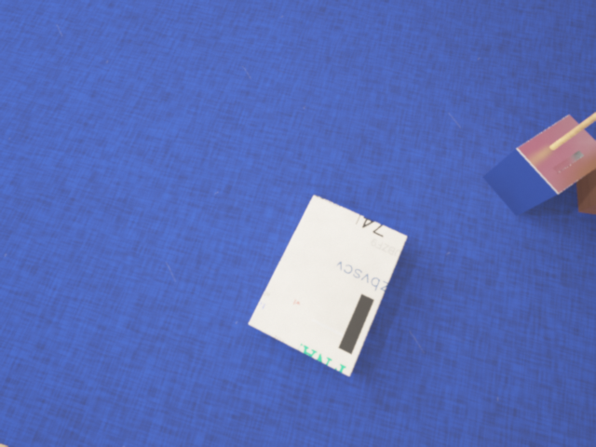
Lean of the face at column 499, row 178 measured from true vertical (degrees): 0 degrees
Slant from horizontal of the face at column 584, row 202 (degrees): 90 degrees
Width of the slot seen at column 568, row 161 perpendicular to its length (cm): 0.6 cm
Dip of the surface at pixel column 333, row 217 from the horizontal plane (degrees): 0 degrees
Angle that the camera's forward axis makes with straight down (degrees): 17 degrees
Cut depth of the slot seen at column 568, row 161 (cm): 0.5 cm
